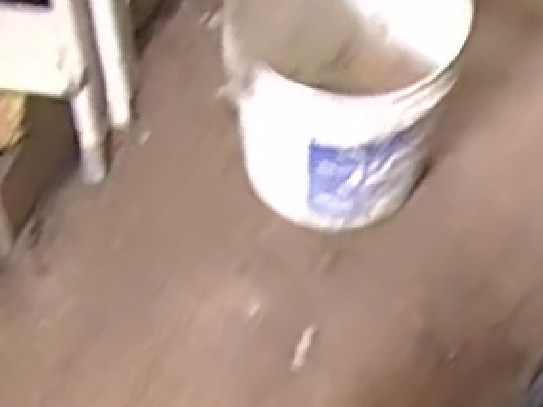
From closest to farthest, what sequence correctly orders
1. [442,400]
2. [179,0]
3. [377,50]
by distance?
[442,400] → [377,50] → [179,0]

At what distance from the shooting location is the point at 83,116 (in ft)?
3.468

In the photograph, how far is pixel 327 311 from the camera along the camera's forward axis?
57.74 inches

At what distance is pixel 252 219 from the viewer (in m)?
1.542

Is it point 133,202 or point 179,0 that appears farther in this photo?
point 179,0

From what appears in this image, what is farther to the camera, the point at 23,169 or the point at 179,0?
the point at 179,0

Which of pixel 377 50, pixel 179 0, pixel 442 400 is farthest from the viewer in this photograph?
pixel 179 0

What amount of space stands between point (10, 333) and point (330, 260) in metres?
0.447

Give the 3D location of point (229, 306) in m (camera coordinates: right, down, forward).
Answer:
(-0.058, 0.139, 1.476)

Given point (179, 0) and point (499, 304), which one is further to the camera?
point (179, 0)

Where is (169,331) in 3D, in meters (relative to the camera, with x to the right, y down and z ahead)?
(-0.137, 0.172, 1.459)

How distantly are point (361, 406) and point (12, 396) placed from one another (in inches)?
17.68

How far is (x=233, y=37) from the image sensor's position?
1513mm

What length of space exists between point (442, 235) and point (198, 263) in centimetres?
33.5

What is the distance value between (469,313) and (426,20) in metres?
0.411

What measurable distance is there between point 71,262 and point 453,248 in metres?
0.524

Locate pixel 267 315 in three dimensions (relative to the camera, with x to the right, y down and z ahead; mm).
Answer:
(-6, 151, 1470)

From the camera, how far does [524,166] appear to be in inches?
60.17

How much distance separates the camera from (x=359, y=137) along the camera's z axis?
1.369 m

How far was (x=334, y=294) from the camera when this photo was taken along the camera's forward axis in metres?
1.478

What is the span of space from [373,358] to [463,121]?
36.5cm

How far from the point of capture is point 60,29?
1.018 metres

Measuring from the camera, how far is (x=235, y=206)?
156.2cm
